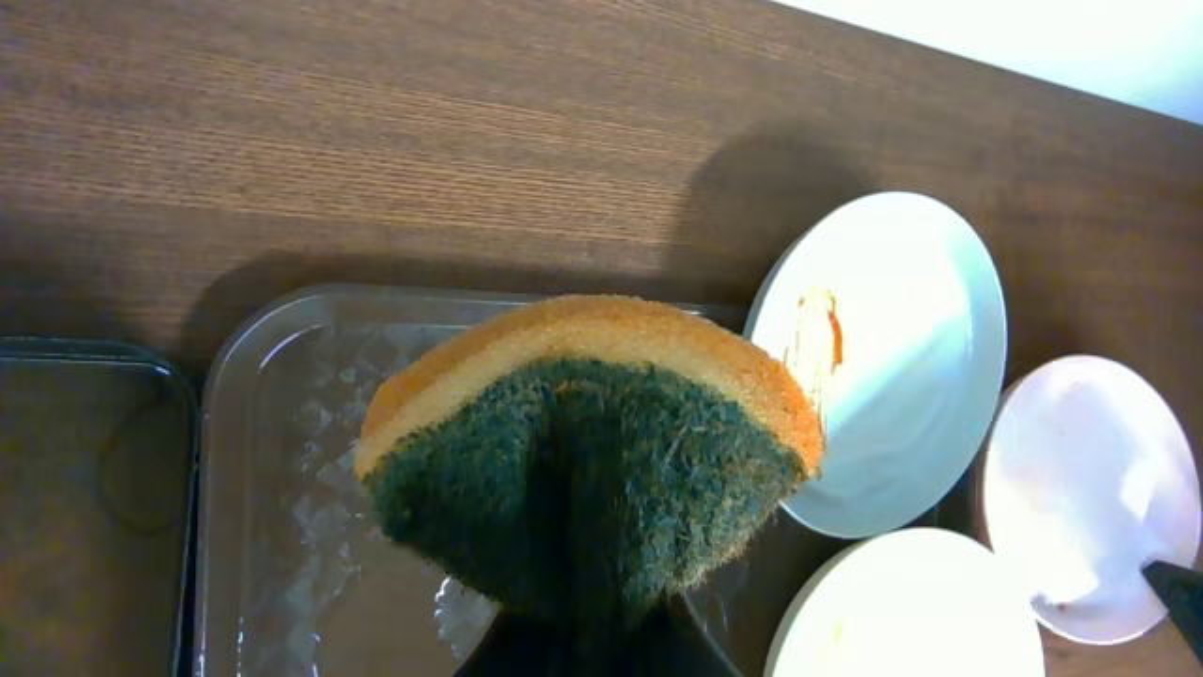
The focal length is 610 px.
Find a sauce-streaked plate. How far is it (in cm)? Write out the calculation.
Position in the image: (884, 358)
Opposite edges: (847, 203), (919, 515)
Span in the image = sqrt((919 - 847)**2 + (515 - 203)**2) = 320 px
Real span ~ 18.8 cm
Distance = focal length * real span / span in the image = 610 * 18.8 / 320 = 35.8 cm
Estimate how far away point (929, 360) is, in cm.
37.8
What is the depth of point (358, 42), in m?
0.265
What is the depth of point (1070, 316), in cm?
45.7
